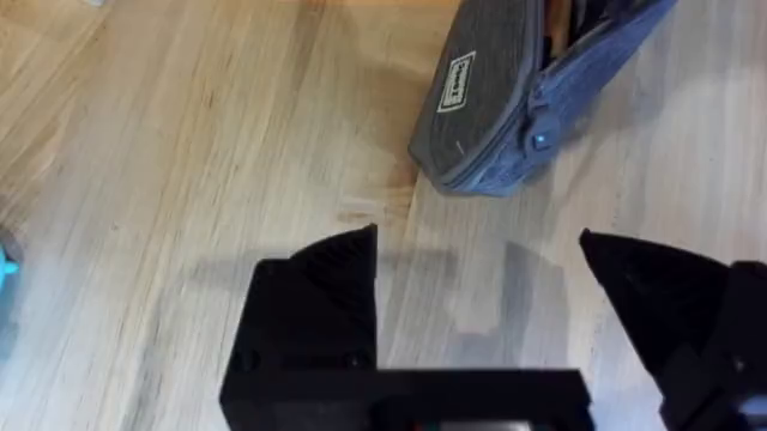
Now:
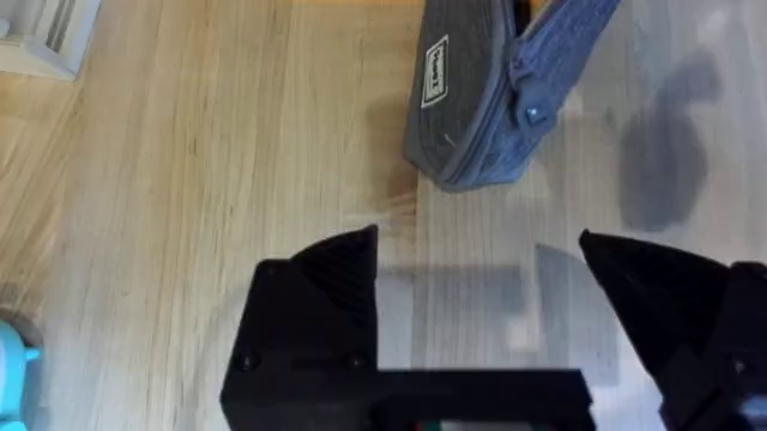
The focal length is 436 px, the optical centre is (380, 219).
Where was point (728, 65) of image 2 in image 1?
[704, 133]
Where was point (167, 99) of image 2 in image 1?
[191, 47]
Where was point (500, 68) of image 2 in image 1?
[520, 95]
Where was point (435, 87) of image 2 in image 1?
[454, 97]
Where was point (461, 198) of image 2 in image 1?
[454, 202]
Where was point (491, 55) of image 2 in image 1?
[516, 81]
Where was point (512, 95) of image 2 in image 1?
[525, 120]
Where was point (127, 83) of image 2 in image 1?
[154, 22]
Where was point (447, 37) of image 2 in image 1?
[474, 53]
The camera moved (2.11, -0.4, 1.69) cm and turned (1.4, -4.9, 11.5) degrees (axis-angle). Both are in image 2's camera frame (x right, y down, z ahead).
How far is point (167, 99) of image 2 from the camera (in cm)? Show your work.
Same point in image 1: (191, 47)
Lens distortion: small
Without the rotation = (191, 47) rotated by (-1.4, 4.9, -11.5) degrees = (207, 100)
Shift in x = 207 − 167 = 40 px
Pixels from centre = 207 − 380 = -173 px
Depth = (focal length × move right − pixels from centre × move ahead) ÷ shift = (436 × 2.11 − (-173) × 1.69) ÷ 40 = (919.96 − (-292.37)) ÷ 40 = 1212.33 ÷ 40 = 30.3 cm
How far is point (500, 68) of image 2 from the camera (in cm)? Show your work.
Same point in image 1: (520, 95)
Lens distortion: small
Without the rotation = (520, 95) rotated by (-1.4, 4.9, -11.5) degrees = (533, 73)
Shift in x = 533 − 500 = 33 px
Pixels from centre = 533 − 380 = 153 px
Depth = (focal length × move right − pixels from centre × move ahead) ÷ shift = (436 × 2.11 − 153 × 1.69) ÷ 33 = (919.96 − 258.57) ÷ 33 = 661.39 ÷ 33 = 20.0 cm
